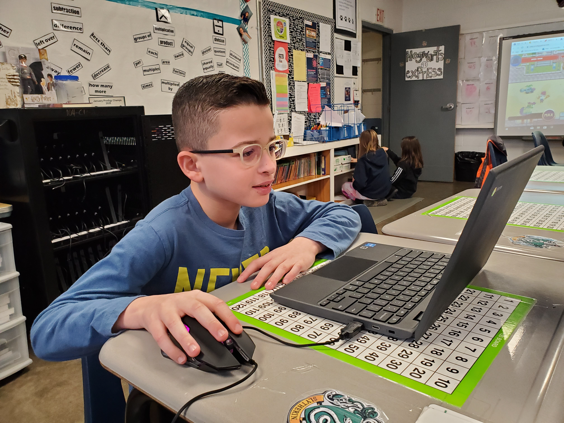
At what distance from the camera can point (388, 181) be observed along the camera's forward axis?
4.81m

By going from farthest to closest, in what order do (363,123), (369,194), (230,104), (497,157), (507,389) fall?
1. (363,123)
2. (369,194)
3. (497,157)
4. (230,104)
5. (507,389)

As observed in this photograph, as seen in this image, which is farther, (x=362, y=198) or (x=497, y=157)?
(x=362, y=198)

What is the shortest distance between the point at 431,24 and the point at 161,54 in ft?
15.6

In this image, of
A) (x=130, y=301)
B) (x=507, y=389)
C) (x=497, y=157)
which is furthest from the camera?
(x=497, y=157)

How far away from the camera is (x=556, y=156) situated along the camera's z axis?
5.48 meters

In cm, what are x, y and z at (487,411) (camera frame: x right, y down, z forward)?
(22, 22, 45)

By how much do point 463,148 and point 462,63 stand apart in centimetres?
121

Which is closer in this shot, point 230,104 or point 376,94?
point 230,104

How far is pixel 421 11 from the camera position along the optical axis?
243 inches

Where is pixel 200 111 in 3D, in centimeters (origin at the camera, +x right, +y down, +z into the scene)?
(-19, -23, 95)

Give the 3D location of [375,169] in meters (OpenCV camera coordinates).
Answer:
(1.04, -0.47, 4.63)

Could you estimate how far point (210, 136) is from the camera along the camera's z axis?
93 centimetres

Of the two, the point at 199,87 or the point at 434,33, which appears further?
the point at 434,33

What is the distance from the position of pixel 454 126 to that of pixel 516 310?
588 centimetres

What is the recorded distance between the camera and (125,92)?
8.79ft

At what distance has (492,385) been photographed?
497mm

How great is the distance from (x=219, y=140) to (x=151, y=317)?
1.41 ft

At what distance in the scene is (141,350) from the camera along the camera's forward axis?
24.0 inches

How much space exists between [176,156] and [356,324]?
216cm

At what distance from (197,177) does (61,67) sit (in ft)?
6.11

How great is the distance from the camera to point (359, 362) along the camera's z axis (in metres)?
0.56

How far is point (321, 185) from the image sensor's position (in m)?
4.47
